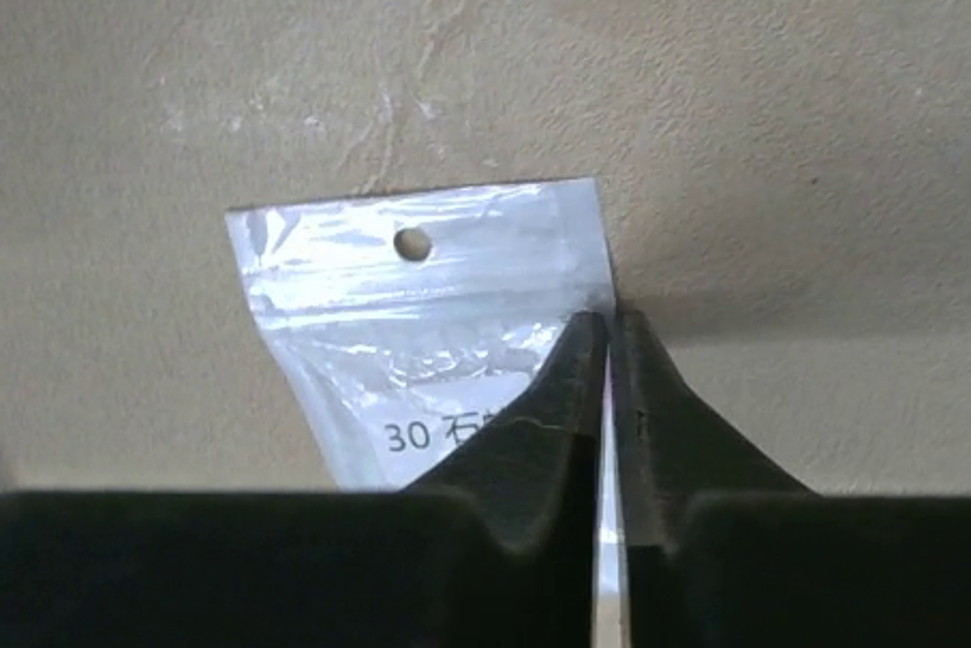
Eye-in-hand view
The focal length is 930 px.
the white packet at <415, 294> L-R distance from jaws (mm; count right as positive) = -31
gripper approach offset of the white packet at <415, 294> (mm) = 5
